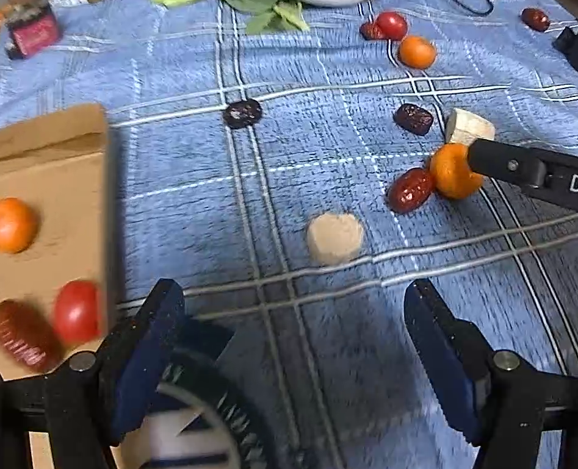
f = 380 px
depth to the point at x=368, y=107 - 0.26 metres
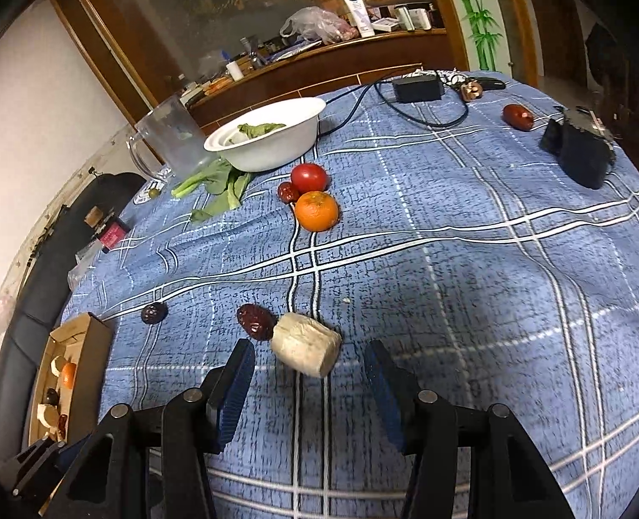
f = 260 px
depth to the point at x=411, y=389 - 0.08 metres
